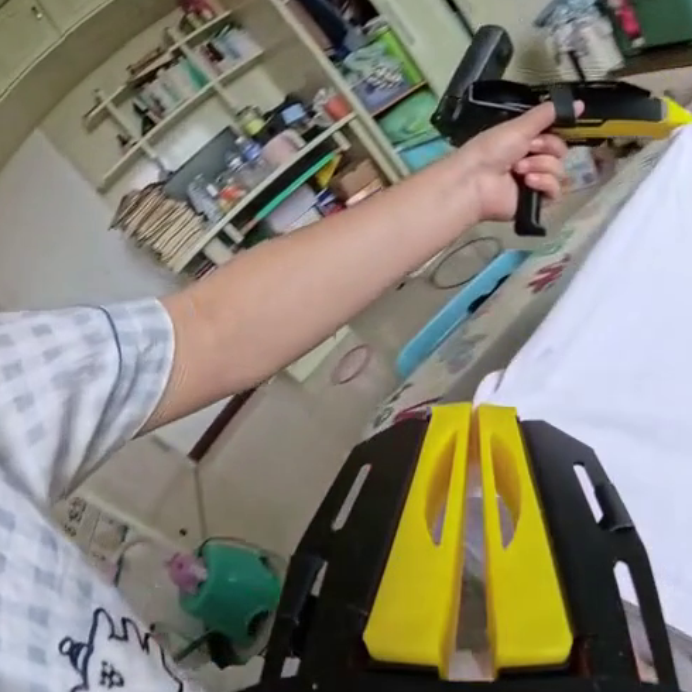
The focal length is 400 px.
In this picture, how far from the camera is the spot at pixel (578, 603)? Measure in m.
0.05 m
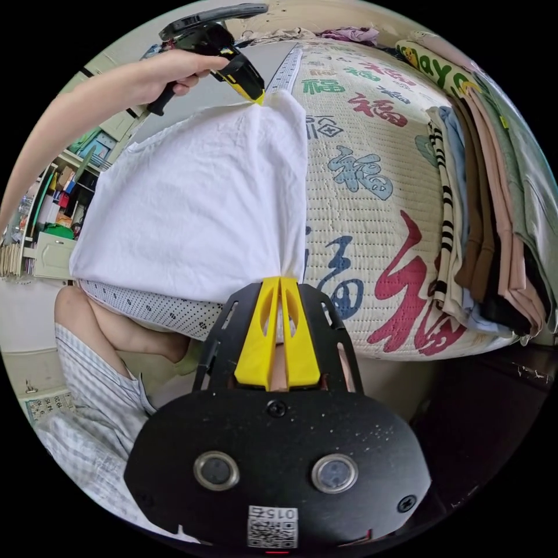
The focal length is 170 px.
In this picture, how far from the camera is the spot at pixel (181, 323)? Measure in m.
0.23 m
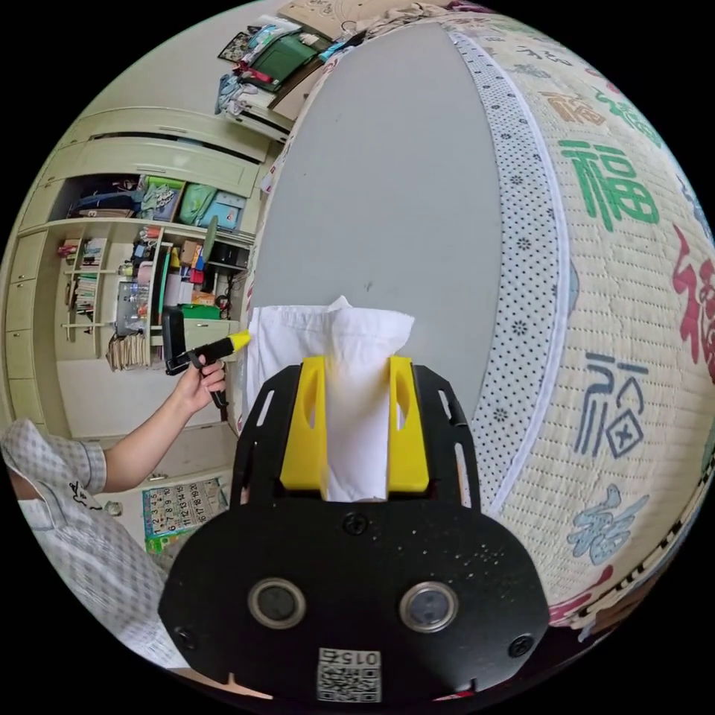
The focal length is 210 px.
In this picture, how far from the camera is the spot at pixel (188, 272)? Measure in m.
1.72 m
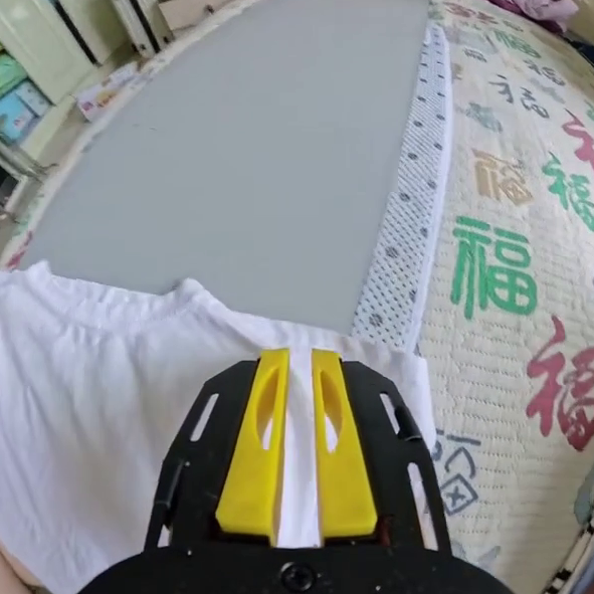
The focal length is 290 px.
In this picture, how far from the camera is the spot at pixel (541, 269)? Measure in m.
0.26 m
